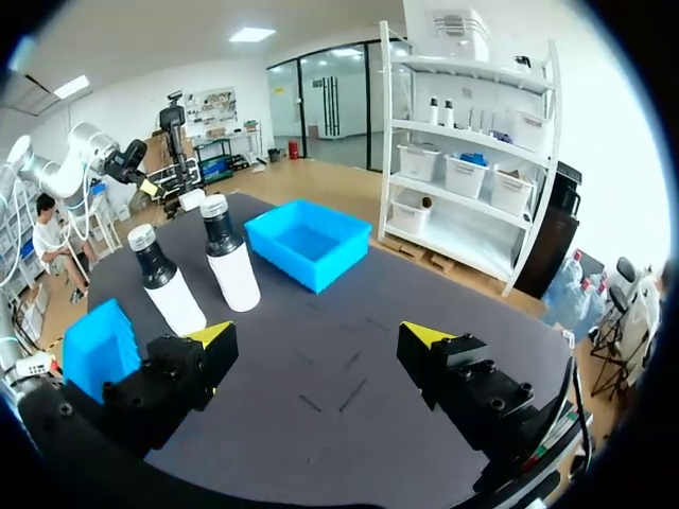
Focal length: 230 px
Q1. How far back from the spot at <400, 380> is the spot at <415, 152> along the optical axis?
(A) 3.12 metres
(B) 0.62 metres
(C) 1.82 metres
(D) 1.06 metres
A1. D

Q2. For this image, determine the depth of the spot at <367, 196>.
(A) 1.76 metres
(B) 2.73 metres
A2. B

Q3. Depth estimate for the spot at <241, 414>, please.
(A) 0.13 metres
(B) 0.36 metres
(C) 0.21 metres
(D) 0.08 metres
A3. C

